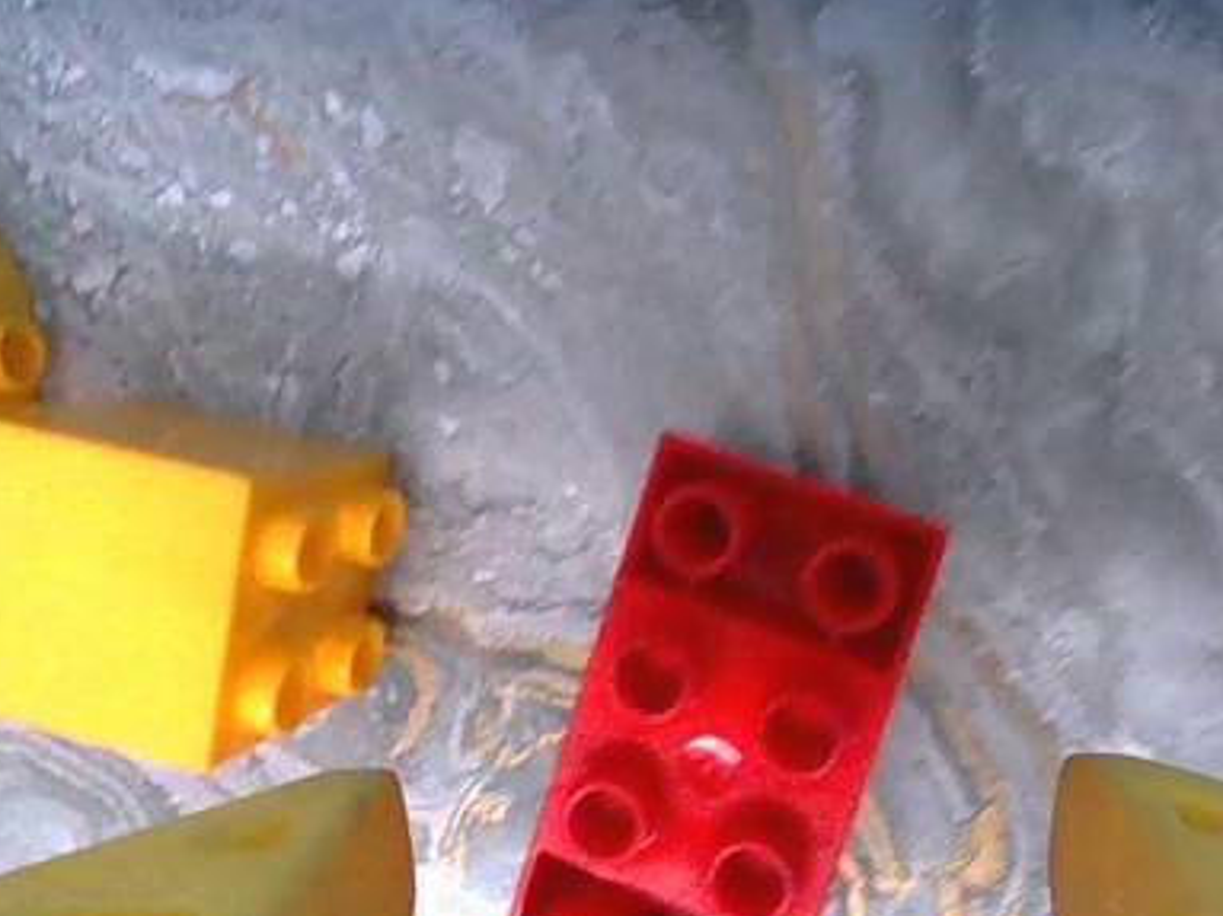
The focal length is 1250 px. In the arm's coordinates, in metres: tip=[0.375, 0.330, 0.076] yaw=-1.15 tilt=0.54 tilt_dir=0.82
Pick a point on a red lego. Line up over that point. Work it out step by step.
Red lego: at (748, 668)
Spot straight below the gripper: (804, 721)
Offset right in the image ≈ -0.006 m
Offset up in the image ≈ 0.005 m
Image right, in the arm's axes = (cos(yaw), sin(yaw)) = (cos(-1.15), sin(-1.15)) = (0.408, -0.913)
Image up, in the arm's axes = (-sin(yaw), cos(yaw)) = (0.913, 0.408)
Move = offset right × image right + offset up × image up = -0.006 × (0.408, -0.913) + 0.005 × (0.913, 0.408) = (0.002, 0.008) m
New position = tip + move = (0.375, 0.330) + (0.002, 0.008) = (0.377, 0.338) m
Length of the move = √(0.002² + 0.008²) = 0.008 m
Lined up to begin with (within 0.02 m)? 0.008 < 0.02, so yes
